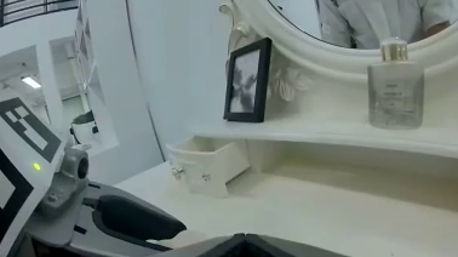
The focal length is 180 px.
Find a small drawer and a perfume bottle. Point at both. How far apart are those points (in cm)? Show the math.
Small drawer: at (204, 164), depth: about 27.2 cm
Perfume bottle: at (395, 81), depth: about 16.3 cm
Offset across the image: about 24.9 cm
Depth offset = 27.2 - 16.3 = 10.9 cm
Total distance = sqrt(offset across the image^2 + depth offset^2) = sqrt(24.9^2 + 10.9^2) = 27.2 cm
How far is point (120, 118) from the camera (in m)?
0.99
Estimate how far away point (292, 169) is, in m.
0.33
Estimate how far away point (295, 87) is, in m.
0.33
